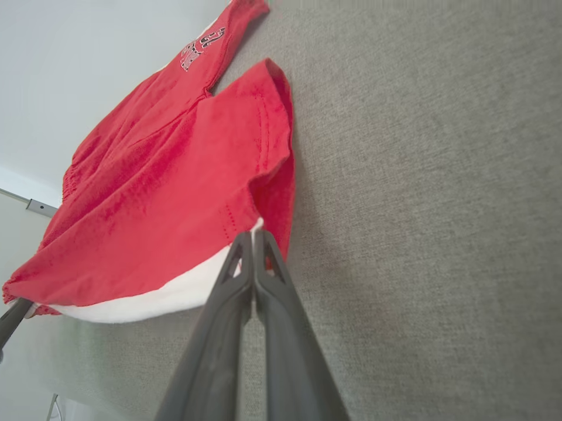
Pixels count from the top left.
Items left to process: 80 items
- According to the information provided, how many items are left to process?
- 80 items
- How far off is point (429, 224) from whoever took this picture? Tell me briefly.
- About 11.3 cm.
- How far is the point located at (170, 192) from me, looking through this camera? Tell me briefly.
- Somewhere near 22.4 cm.
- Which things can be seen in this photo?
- A red and white piece of fabric, a grey surface, a dark gripper, another dark tool tip at the left edge and a thin pale cable are visible.
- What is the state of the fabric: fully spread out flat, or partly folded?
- Partly folded
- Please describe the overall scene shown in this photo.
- A red piece of fabric with a white underside and some lettering near its far end lies partly folded on a grey surface. A dark two-fingered gripper reaches in from the bottom of the view, and another dark tool tip touches the fabric at the left edge. A pale wall or floor area is visible beyond the surface.
